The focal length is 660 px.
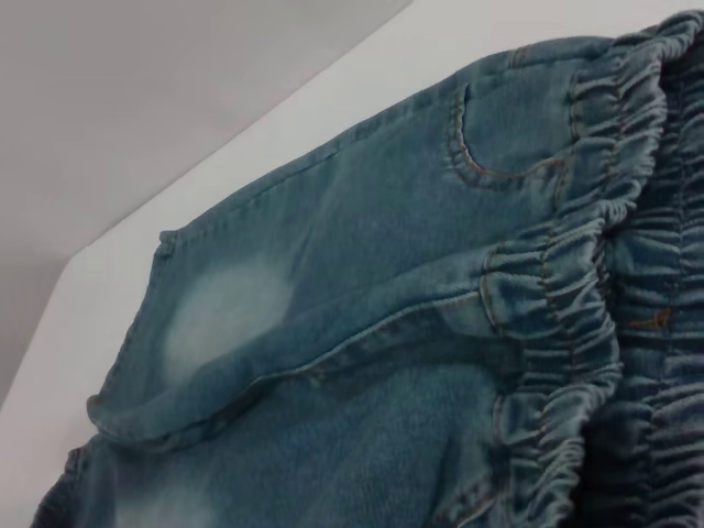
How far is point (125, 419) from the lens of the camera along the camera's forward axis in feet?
1.479

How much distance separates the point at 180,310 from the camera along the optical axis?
0.531 metres

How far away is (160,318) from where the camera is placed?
0.557m

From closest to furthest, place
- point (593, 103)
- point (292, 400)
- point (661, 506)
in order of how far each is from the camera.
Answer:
point (661, 506)
point (593, 103)
point (292, 400)

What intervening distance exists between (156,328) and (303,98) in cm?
22.6

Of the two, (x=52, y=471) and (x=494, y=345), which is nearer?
(x=494, y=345)

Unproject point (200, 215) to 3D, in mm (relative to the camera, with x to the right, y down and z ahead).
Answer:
(-148, -48, 624)

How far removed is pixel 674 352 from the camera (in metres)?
0.204

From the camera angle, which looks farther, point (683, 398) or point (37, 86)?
point (37, 86)

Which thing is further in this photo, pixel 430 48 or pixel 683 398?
pixel 430 48

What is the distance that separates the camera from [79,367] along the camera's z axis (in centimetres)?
69.4

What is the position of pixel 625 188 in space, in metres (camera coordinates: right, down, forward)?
(0.088, -0.026, 0.223)

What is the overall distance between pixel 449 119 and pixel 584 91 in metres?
0.092

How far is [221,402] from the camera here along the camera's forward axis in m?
0.372

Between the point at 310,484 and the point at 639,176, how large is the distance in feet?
0.617

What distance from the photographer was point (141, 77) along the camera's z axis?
0.581 meters

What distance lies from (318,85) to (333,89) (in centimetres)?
3.3

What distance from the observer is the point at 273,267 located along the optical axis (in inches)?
17.33

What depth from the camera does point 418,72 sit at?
1.387 feet

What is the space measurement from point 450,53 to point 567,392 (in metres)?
0.255

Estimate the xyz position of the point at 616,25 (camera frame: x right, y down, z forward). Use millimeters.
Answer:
(115, -107, 300)

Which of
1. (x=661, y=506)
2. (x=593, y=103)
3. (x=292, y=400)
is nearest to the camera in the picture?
(x=661, y=506)

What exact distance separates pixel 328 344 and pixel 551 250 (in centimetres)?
12.5
